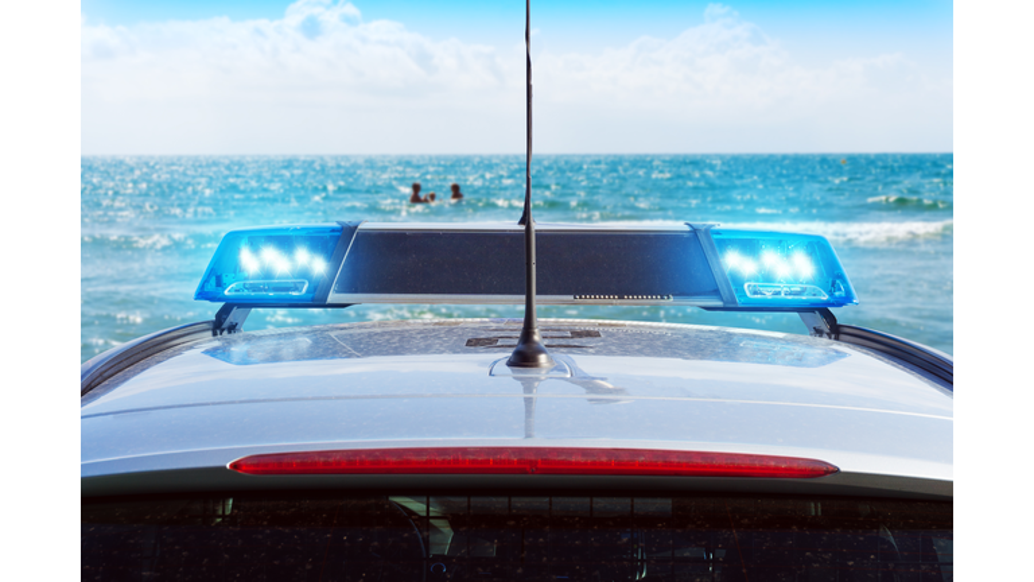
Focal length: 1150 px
Quick question, how long is the light bar housing near (501, 266)?
A) 1.04 m
B) 1.68 m
A
What's the distance to the light bar housing near (501, 266) from the camera position?
A) 1.25 m
B) 1.97 m
B
What is the true length of the gray light bar center panel near (502, 267), not its size in pixels?
A) 0.32 m
B) 0.62 m
C) 2.41 m
D) 1.23 m
B
